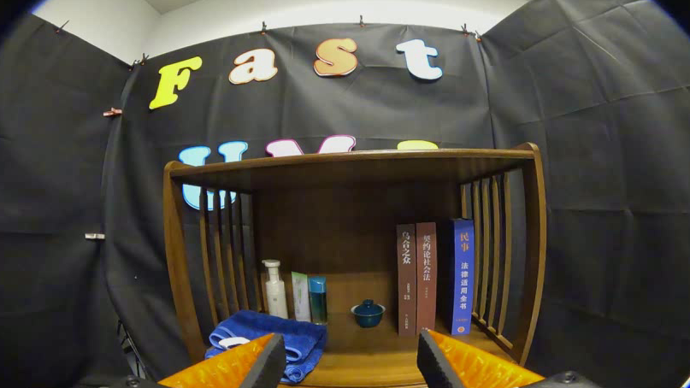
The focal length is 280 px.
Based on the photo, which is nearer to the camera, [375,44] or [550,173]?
[550,173]

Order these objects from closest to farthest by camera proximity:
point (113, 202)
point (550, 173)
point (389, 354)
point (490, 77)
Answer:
point (389, 354), point (550, 173), point (113, 202), point (490, 77)

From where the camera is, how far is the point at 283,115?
120.8 centimetres

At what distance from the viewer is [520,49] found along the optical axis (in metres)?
0.980

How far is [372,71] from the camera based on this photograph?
126.2 cm

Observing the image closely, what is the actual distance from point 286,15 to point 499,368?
1.947 metres

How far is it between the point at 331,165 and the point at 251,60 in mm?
1253

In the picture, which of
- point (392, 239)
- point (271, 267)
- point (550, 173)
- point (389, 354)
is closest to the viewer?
point (389, 354)

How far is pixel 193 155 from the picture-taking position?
1.129m

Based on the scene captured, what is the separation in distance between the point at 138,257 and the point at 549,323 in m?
1.741

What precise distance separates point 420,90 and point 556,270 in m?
1.063

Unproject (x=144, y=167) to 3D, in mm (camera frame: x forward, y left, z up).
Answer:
(1081, 949, 175)

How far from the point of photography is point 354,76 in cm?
125.6

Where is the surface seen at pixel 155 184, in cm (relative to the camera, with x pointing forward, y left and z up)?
(108.0, 87.5, 7.7)

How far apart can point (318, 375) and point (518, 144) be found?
46.58 inches

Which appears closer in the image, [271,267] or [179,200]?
[179,200]

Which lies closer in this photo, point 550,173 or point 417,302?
point 417,302

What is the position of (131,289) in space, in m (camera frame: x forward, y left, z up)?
(0.984, 1.048, -0.490)

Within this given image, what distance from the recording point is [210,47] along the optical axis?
1.273 m

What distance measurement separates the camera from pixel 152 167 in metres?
1.092

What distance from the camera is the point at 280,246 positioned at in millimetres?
716

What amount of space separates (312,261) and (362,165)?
403 mm

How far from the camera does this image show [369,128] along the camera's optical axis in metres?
1.186
